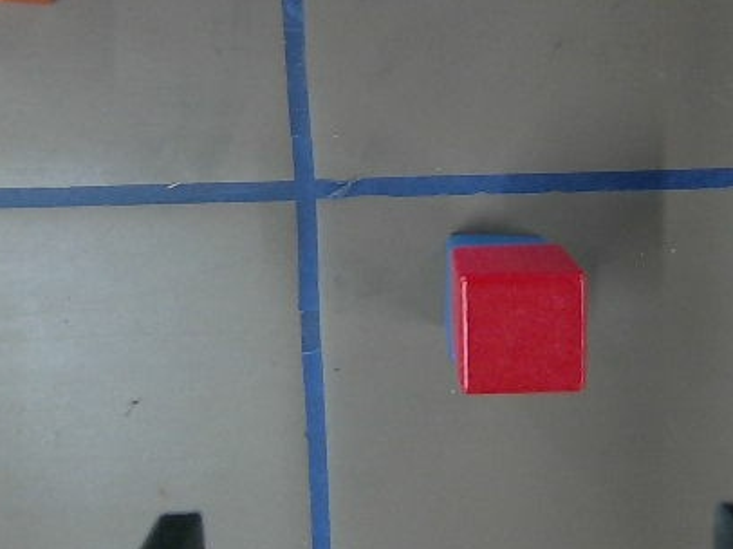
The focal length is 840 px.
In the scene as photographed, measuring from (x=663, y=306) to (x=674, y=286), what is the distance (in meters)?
0.01

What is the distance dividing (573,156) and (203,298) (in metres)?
0.20

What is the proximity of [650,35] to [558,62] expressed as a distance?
0.04 meters

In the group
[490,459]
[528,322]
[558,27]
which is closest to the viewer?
[528,322]

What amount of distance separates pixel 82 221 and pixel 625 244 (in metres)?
0.27

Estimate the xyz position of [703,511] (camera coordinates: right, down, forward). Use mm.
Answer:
(179, 126, 449)

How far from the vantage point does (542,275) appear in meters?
0.33

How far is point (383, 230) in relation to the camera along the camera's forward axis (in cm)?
41.3

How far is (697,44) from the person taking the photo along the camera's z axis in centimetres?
38.4

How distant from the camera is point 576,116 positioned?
39.5 cm

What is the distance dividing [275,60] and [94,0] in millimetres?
88

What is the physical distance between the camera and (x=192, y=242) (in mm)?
418

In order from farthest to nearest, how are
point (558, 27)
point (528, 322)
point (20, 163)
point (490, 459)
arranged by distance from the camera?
point (490, 459), point (20, 163), point (558, 27), point (528, 322)

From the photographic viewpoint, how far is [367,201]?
41.0cm

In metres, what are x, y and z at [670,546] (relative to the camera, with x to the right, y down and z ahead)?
(0.163, 0.145, 0.455)

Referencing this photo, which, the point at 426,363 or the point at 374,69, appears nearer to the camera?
the point at 374,69

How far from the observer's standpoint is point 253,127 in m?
0.40

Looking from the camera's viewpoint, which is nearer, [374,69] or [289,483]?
[374,69]

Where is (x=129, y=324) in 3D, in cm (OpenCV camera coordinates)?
(-12.0, 2.5, 43.1)

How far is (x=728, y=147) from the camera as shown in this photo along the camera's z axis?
39.6 cm

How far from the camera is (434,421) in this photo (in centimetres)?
44.0

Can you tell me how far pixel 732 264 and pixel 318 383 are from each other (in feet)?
0.71

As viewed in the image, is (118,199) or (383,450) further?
(383,450)
